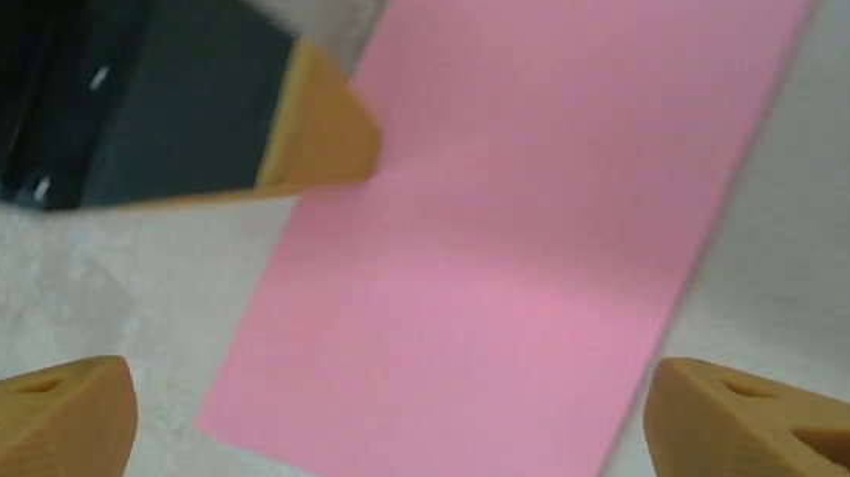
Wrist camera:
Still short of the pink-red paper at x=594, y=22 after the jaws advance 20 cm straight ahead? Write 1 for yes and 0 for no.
0
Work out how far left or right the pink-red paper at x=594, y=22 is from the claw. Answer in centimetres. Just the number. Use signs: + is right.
5.8
